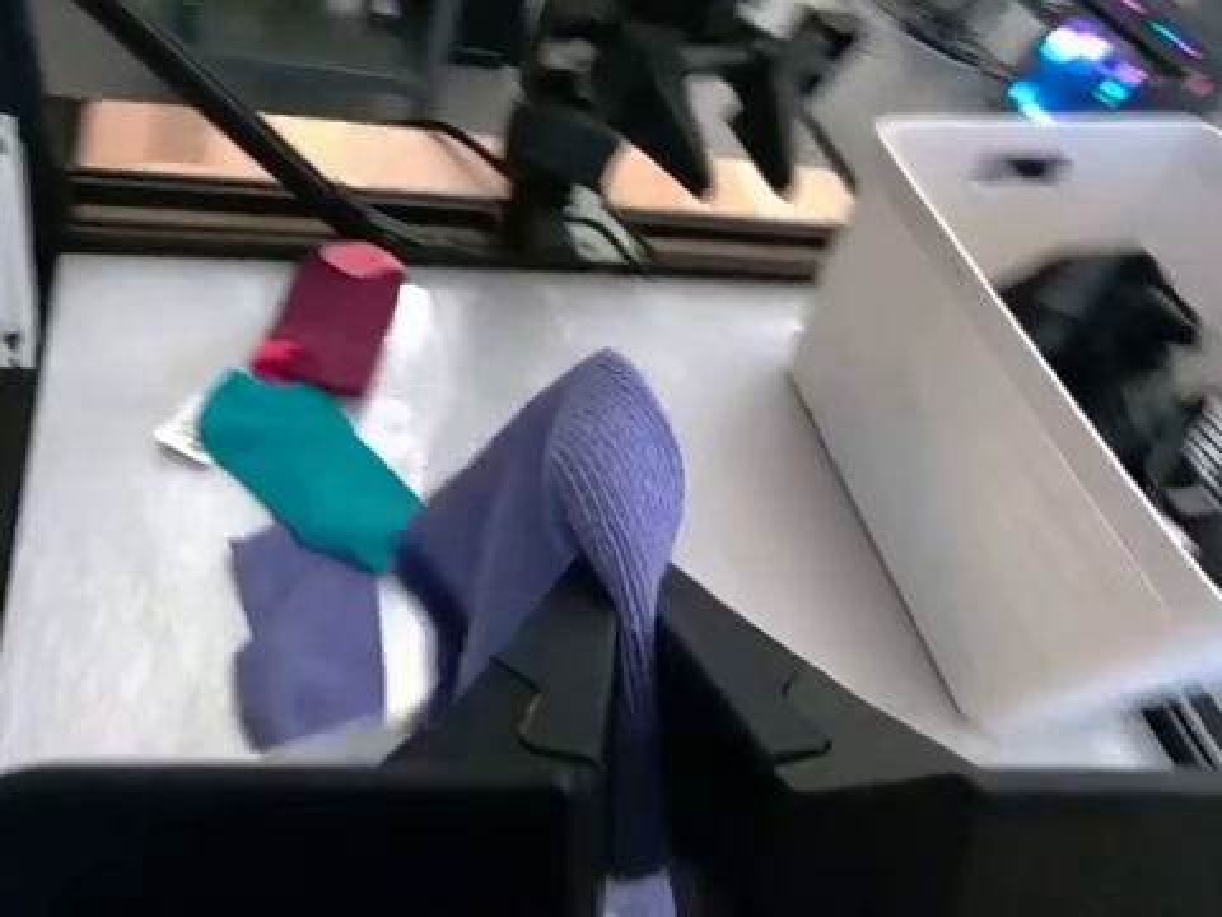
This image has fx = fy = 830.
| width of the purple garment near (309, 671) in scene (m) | 0.070 |
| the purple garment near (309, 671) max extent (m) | 0.107 |
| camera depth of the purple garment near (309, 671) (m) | 0.447 |
